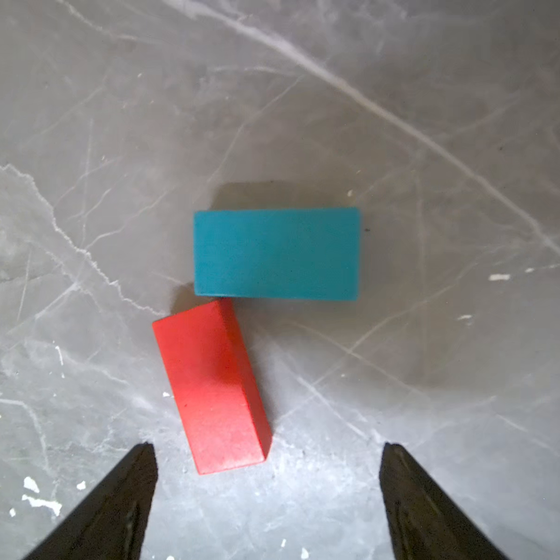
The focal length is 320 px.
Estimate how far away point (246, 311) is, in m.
0.131
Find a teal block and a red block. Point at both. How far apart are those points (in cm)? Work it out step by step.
Teal block: pixel (276, 251), depth ~ 11.1 cm
Red block: pixel (214, 387), depth ~ 12.0 cm
Offset across the image ~ 5.3 cm
Depth offset = 12.0 - 11.1 = 0.9 cm
Straight-line distance = sqrt(offset across the image**2 + depth offset**2) = sqrt(5.3**2 + 0.9**2) = 5.4 cm
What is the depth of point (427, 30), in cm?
10.9
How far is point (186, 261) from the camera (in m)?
0.134
